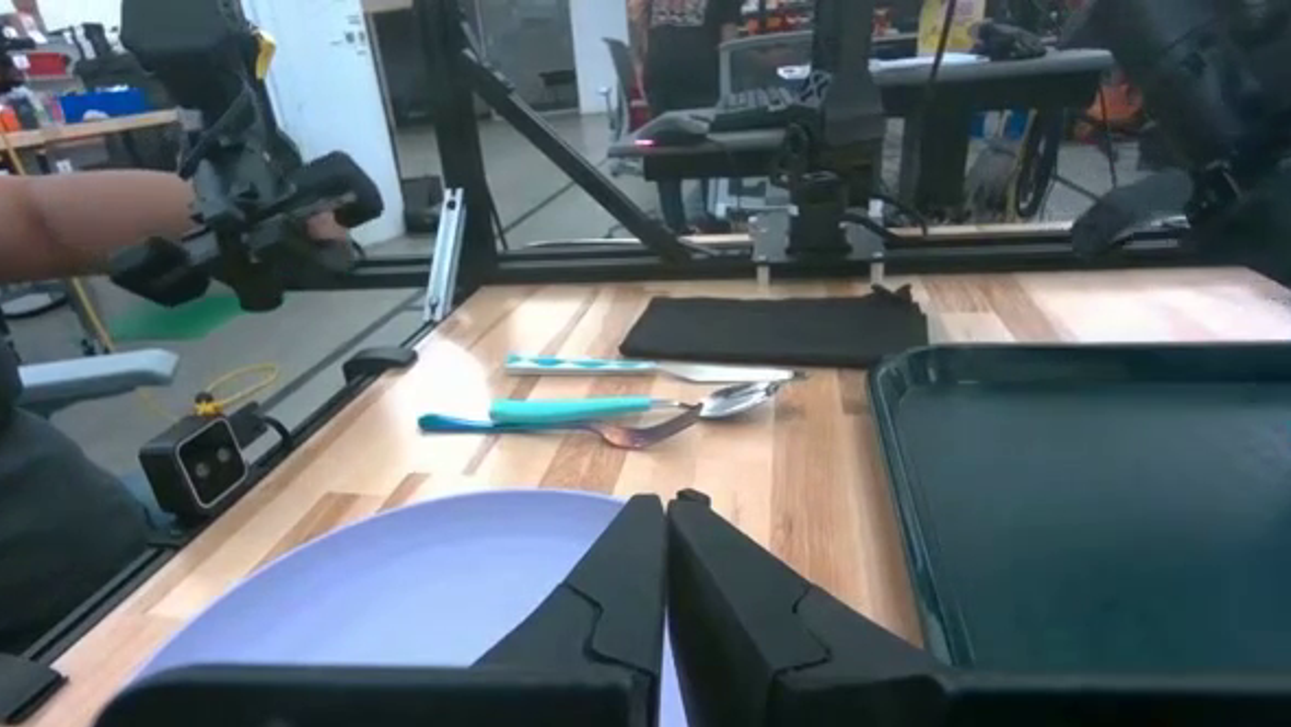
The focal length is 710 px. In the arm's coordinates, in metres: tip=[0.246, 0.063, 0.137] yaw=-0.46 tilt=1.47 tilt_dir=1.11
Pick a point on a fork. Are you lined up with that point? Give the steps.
Fork: pixel (622, 436)
Spot straight below the gripper: below the picture
Error right in the picture ≈ -0.002 m
Error up in the picture ≈ 0.313 m
Picture right, in the arm's axes = (cos(yaw), sin(yaw)) = (cos(-0.46), sin(-0.46)) = (0.896, -0.444)
Picture up, in the arm's axes = (-sin(yaw), cos(yaw)) = (0.444, 0.896)
Move = error right × picture right + error up × picture up = -0.002 × (0.896, -0.444) + 0.313 × (0.444, 0.896) = (0.137, 0.281) m
Target = tip + move = (0.246, 0.063) + (0.137, 0.281) = (0.383, 0.344) m
Length of the move = √(0.137² + 0.281²) = 0.313 m
Lined up (within 0.02 m)? 0.313 ≥ 0.02, so no
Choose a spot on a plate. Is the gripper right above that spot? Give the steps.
Plate: pixel (451, 561)
Spot straight below the gripper: below the picture
Error right in the picture ≈ -0.089 m
Error up in the picture ≈ 0.187 m
Picture right, in the arm's axes = (cos(yaw), sin(yaw)) = (cos(-0.46), sin(-0.46)) = (0.896, -0.444)
Picture up, in the arm's axes = (-sin(yaw), cos(yaw)) = (0.444, 0.896)
Move = error right × picture right + error up × picture up = -0.089 × (0.896, -0.444) + 0.187 × (0.444, 0.896) = (0.003, 0.207) m
Target = tip + move = (0.246, 0.063) + (0.003, 0.207) = (0.249, 0.270) m
Length of the move = √(0.003² + 0.207²) = 0.207 m
Lined up (within 0.02 m)? 0.207 ≥ 0.02, so no
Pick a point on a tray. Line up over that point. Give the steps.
Tray: pixel (1088, 460)
Spot straight below the gripper: below the picture
Error right in the picture ≈ 0.252 m
Error up in the picture ≈ 0.243 m
Picture right, in the arm's axes = (cos(yaw), sin(yaw)) = (cos(-0.46), sin(-0.46)) = (0.896, -0.444)
Picture up, in the arm's axes = (-sin(yaw), cos(yaw)) = (0.444, 0.896)
Move = error right × picture right + error up × picture up = 0.252 × (0.896, -0.444) + 0.243 × (0.444, 0.896) = (0.334, 0.106) m
Target = tip + move = (0.246, 0.063) + (0.334, 0.106) = (0.580, 0.169) m
Length of the move = √(0.334² + 0.106²) = 0.350 m
Lined up to begin with (within 0.02 m)? 0.350 ≥ 0.02, so no
